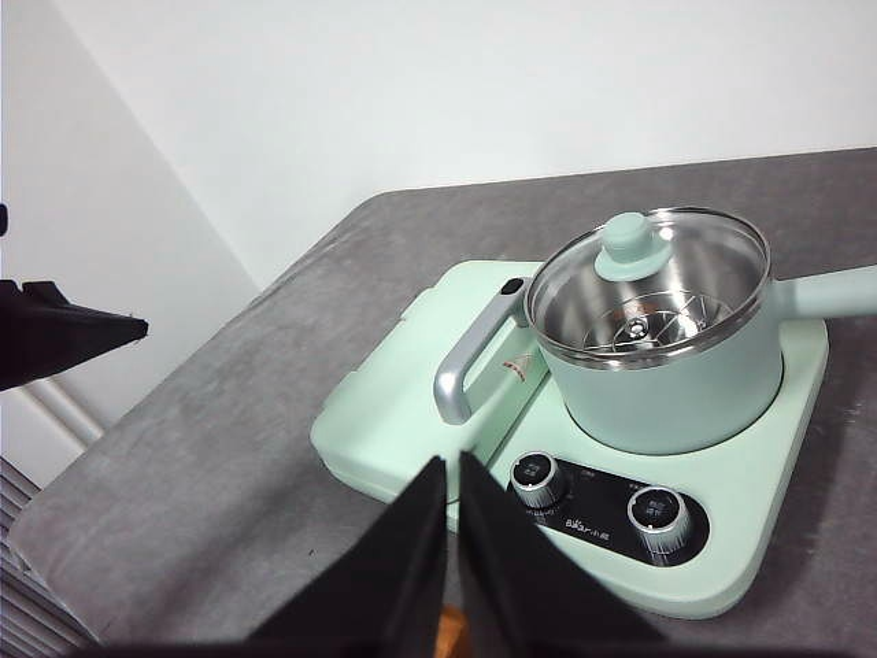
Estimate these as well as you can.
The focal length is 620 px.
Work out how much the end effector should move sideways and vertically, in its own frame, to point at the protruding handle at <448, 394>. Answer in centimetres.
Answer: left: 0.1 cm, then down: 13.6 cm
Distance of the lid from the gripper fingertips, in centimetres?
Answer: 31.8 cm
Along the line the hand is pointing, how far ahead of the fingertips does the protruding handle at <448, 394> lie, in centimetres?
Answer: 29.7 cm
